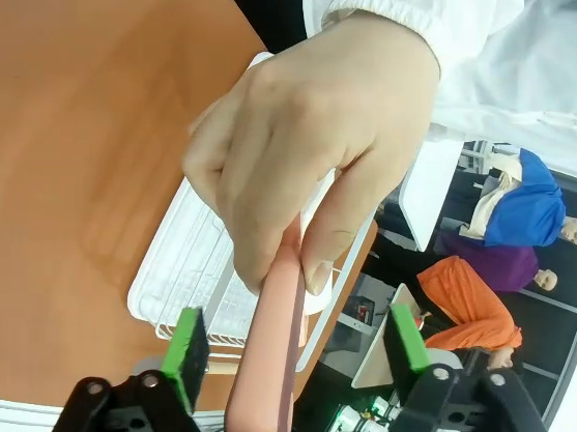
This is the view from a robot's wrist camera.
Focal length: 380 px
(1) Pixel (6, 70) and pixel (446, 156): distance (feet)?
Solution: around 5.3 feet
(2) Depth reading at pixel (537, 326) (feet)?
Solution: around 12.6 feet
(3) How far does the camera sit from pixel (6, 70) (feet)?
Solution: around 0.8 feet
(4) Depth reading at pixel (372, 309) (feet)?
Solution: around 8.2 feet
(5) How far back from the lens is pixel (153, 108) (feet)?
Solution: around 1.3 feet
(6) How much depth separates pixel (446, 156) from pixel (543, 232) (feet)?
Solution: around 1.3 feet
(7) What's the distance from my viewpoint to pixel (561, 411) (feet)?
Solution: around 10.5 feet
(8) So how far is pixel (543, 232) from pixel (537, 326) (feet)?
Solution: around 9.1 feet
